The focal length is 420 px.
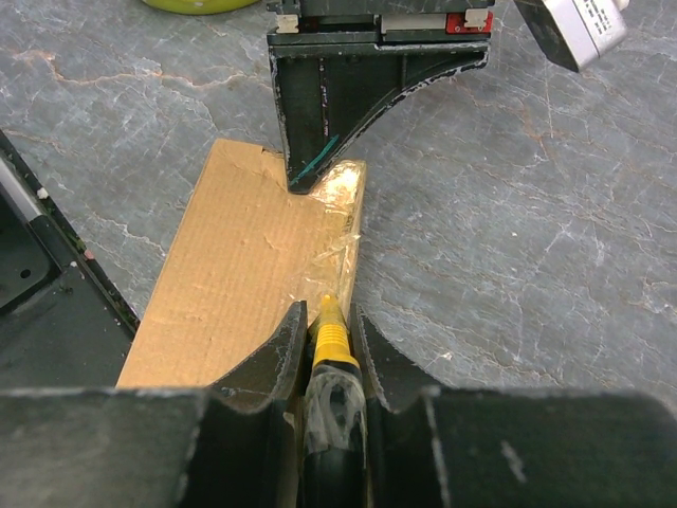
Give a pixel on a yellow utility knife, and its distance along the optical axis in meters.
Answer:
[331,341], 0.110 meters

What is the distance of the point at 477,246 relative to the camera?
27.3cm

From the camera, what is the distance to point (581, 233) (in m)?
0.277

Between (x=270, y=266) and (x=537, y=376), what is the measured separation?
16.7 cm

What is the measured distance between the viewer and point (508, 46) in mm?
349

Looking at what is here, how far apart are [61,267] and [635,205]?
0.389 meters

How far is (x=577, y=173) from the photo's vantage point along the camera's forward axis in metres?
0.297

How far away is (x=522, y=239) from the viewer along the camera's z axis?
27.5cm

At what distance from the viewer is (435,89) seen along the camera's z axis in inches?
12.96

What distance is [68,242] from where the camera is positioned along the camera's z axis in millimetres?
275

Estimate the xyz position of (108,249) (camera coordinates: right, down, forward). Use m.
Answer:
(-0.152, -0.004, 0.273)

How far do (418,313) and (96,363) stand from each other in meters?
0.193

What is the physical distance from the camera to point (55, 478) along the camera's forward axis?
0.030 m

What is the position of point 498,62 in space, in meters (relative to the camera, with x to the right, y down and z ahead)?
(0.135, -0.159, 0.341)

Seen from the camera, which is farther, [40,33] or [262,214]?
[40,33]

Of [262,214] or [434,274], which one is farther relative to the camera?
[434,274]

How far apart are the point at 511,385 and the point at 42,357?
0.900 feet

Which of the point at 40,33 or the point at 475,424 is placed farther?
the point at 40,33
